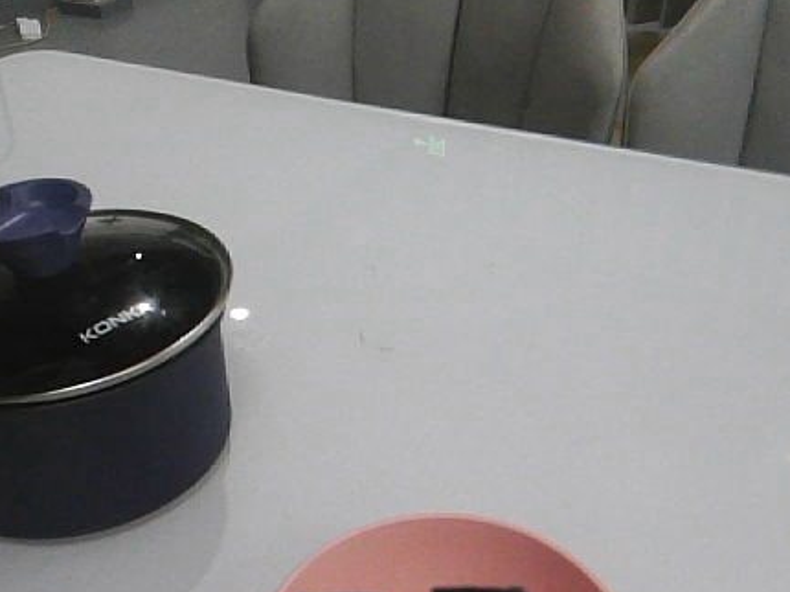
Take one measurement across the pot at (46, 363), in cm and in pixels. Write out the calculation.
Real span ≈ 17.3 cm
Edge pixels: (4, 535), (54, 179)
Span in pixels = √((54 - 4)² + (535 - 179)²) = 359 px
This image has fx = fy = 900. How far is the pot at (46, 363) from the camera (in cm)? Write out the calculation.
Distance from the camera = focal length · real span / span in pixels = 900 · 17.3 / 359 = 43.4 cm
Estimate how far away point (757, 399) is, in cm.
53.2
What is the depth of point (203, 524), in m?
0.449
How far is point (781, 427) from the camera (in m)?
0.511
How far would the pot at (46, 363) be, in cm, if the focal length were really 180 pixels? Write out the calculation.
Distance from the camera = focal length · real span / span in pixels = 180 · 17.3 / 359 = 8.7 cm
